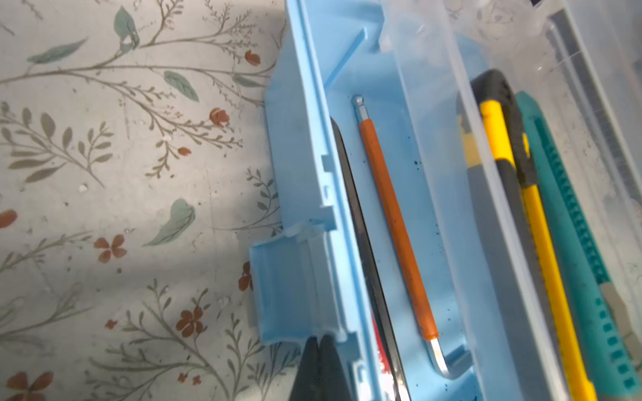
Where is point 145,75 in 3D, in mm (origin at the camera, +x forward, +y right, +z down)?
(148, -101, -67)

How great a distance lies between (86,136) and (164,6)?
0.309 ft

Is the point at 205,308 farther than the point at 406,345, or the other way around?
the point at 406,345

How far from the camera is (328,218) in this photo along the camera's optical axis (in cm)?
9.7

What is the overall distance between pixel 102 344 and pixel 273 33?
207 millimetres

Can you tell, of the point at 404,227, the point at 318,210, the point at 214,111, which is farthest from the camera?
the point at 404,227

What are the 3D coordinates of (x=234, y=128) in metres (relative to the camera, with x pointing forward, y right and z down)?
(0.164, -0.055, -0.042)

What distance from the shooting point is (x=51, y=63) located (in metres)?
0.129

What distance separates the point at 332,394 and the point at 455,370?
165mm

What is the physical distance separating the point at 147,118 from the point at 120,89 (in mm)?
19

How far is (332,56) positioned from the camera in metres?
0.167

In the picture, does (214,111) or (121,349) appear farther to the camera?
(214,111)

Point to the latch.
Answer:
[288, 289]

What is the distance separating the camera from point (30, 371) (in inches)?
3.90

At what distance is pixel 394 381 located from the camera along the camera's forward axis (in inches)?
6.28

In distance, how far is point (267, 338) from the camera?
134 mm

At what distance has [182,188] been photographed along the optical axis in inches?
5.56

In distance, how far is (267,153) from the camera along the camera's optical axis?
17.0 centimetres
